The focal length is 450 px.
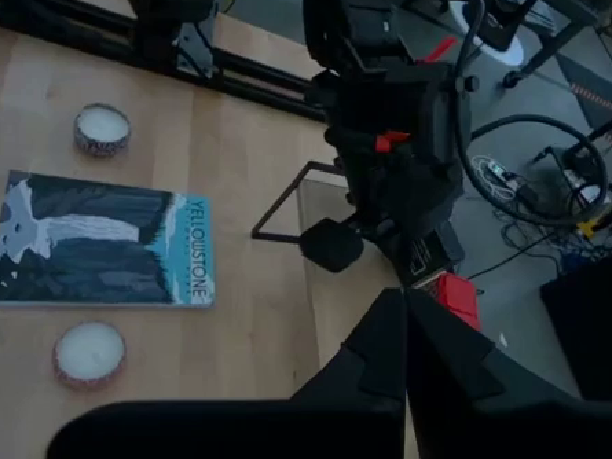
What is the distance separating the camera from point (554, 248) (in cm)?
235.4

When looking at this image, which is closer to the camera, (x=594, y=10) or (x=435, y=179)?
(x=435, y=179)

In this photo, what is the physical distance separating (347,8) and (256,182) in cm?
35.4

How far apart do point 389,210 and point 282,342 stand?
255 mm

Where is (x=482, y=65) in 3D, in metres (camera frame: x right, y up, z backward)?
(1.234, 1.154, -3.011)

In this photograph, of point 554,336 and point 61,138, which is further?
point 554,336

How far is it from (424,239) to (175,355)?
0.992ft

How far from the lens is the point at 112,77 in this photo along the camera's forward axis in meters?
0.649

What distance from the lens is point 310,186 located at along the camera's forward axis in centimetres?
51.8

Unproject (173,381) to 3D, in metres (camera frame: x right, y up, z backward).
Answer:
(-0.141, -0.164, -0.503)

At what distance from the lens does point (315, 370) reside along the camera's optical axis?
0.579m

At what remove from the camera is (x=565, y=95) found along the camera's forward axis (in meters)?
3.492

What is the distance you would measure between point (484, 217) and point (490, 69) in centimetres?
141.8

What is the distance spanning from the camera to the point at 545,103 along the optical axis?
3221 millimetres

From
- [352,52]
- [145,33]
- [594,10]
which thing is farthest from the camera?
[594,10]

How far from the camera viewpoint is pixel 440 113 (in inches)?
13.05

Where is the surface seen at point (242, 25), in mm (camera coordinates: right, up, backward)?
(-111, 367, -822)

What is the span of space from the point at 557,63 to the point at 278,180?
406.1 centimetres

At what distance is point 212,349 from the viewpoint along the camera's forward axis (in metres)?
0.536

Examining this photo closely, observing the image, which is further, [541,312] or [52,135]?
[541,312]

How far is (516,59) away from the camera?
5.674ft

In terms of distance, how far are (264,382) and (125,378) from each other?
151mm

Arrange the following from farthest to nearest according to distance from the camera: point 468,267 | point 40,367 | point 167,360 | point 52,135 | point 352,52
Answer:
1. point 468,267
2. point 52,135
3. point 167,360
4. point 40,367
5. point 352,52
